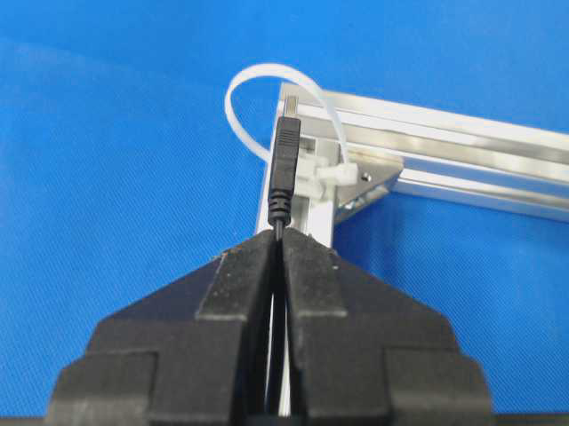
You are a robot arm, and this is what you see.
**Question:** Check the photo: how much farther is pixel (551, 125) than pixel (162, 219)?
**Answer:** Depth difference is 3.9 cm.

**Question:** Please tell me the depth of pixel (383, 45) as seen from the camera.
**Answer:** Estimated at 28.4 cm.

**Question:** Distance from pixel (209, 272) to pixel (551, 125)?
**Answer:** That's roughly 21.7 cm.

